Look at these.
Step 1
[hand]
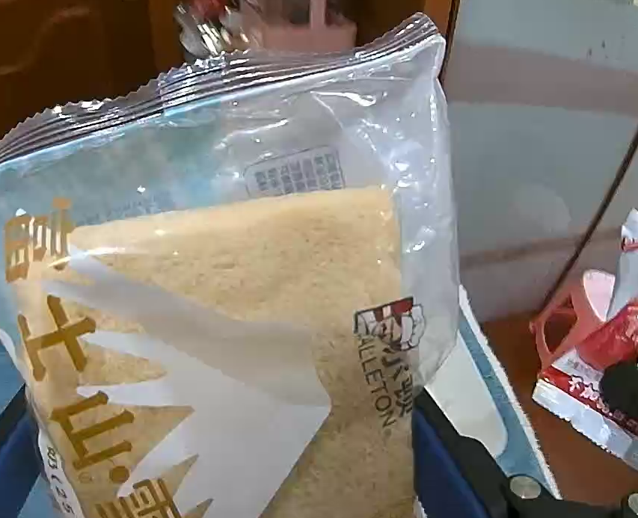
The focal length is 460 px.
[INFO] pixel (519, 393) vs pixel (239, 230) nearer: pixel (239, 230)
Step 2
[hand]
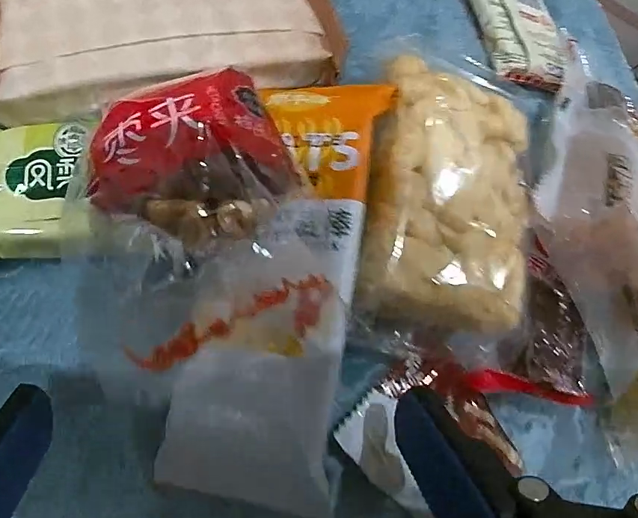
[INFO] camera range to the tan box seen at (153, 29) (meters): 0.117
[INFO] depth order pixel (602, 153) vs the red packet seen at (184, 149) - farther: pixel (602, 153)
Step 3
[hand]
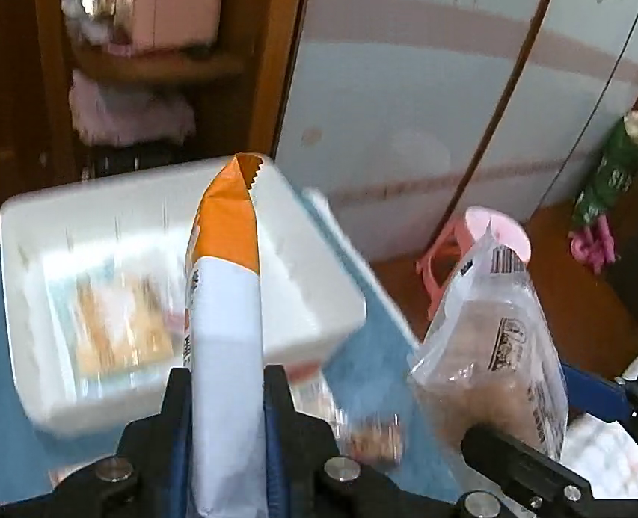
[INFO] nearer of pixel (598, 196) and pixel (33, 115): pixel (33, 115)
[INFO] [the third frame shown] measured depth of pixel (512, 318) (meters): 0.159
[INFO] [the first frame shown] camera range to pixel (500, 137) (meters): 0.852
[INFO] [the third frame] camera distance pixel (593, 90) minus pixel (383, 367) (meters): 1.004
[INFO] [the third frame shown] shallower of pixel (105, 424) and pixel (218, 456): pixel (218, 456)
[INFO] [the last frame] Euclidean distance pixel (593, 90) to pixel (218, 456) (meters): 1.931
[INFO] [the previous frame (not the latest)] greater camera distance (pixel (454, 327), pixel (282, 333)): pixel (454, 327)
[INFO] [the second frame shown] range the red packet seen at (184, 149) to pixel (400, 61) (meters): 0.073
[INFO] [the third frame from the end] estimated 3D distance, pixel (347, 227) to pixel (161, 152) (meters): 0.038
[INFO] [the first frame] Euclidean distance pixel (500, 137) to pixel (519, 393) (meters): 0.812
